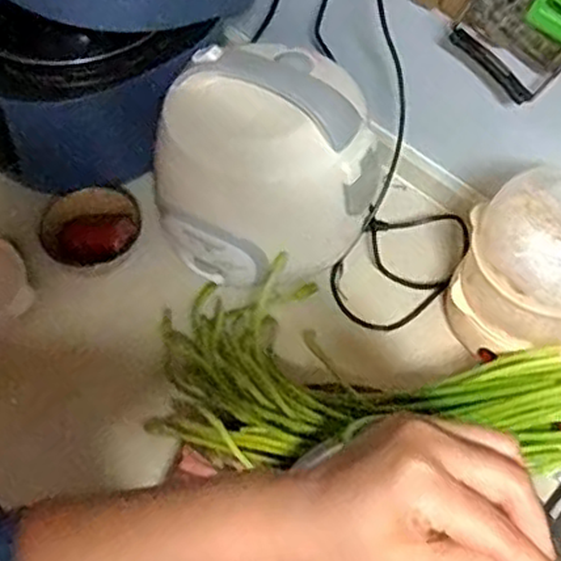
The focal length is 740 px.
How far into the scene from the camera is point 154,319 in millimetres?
833

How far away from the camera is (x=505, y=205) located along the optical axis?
692mm

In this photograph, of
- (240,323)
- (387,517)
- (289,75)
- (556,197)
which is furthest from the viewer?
(240,323)

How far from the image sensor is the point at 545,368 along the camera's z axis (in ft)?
2.37

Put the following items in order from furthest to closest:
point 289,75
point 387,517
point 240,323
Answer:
point 240,323 > point 289,75 > point 387,517

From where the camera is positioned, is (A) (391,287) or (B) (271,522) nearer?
(B) (271,522)

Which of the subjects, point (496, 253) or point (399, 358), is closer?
point (496, 253)

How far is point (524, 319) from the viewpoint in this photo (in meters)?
0.72

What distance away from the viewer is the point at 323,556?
348mm

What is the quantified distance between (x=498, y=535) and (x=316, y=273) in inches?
19.37

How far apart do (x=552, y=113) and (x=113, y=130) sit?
50.5 centimetres

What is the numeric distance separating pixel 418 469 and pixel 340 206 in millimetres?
424

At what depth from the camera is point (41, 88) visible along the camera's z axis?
2.651 ft

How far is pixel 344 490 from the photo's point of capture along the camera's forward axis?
348 mm

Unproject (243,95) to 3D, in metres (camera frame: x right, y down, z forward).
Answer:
(-0.037, -0.183, 0.711)

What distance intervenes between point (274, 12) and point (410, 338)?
0.42 m

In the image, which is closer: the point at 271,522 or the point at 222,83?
the point at 271,522

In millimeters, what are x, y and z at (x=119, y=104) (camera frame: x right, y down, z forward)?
(-188, -206, 843)

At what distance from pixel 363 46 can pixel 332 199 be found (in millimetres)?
231

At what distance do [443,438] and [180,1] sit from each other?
0.69m

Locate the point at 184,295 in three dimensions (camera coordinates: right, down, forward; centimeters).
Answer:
(-10.8, 1.5, 83.4)

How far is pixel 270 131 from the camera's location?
0.71 m

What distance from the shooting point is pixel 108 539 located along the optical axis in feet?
1.25
